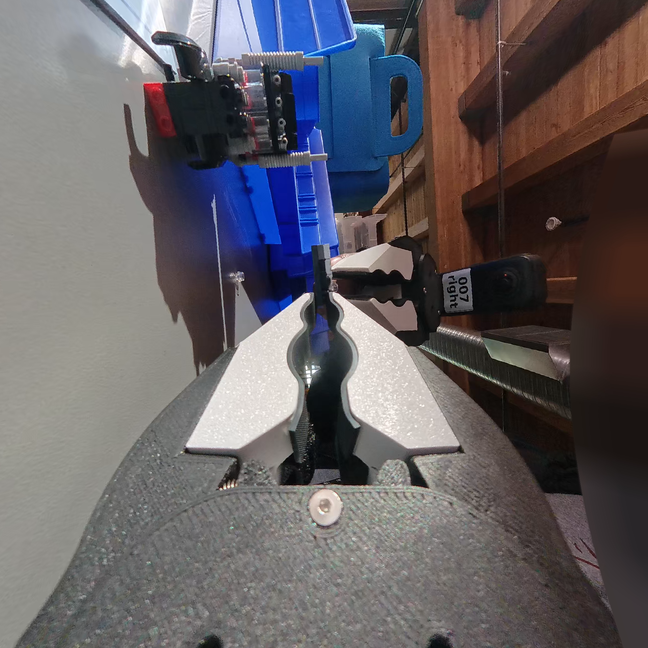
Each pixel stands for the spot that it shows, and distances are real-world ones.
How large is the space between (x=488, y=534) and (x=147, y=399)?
9.0 centimetres

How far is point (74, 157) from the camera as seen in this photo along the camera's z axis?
0.211 feet

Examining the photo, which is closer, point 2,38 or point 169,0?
point 2,38

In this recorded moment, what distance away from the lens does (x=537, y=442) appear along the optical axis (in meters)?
3.026

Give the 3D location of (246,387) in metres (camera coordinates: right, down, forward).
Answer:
(-0.023, 0.019, 0.080)

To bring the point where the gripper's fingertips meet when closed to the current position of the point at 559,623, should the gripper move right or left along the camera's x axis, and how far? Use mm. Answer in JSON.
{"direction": "right", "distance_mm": 33}

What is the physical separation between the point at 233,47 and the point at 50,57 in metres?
0.266

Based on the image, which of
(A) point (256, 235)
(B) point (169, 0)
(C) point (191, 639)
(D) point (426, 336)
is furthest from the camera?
(A) point (256, 235)

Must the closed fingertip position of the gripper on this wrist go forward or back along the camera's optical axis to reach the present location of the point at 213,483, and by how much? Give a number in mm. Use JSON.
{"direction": "back", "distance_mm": 95}

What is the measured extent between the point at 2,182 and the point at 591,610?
120mm

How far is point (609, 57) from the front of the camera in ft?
7.033

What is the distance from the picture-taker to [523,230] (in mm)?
3139

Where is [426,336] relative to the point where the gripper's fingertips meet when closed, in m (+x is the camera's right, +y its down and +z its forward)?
(0.092, 0.028, 0.093)

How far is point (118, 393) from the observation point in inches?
2.79

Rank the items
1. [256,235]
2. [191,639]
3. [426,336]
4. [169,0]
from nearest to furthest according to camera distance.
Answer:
1. [191,639]
2. [169,0]
3. [426,336]
4. [256,235]

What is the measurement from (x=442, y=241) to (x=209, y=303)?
4.232 m

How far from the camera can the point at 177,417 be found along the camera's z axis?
72mm

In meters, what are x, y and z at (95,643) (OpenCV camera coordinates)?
(-0.031, 0.043, 0.037)

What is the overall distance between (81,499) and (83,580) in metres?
0.017

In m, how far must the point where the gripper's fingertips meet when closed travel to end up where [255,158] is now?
0.084

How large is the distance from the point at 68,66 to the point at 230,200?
15.2 centimetres

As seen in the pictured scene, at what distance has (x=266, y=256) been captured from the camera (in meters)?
0.391

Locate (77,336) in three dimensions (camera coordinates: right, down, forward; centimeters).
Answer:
(-5.4, 0.3, 6.0)

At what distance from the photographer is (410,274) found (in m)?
0.224

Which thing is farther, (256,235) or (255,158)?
(256,235)

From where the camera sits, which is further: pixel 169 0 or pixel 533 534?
pixel 169 0

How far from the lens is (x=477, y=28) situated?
353.7 cm
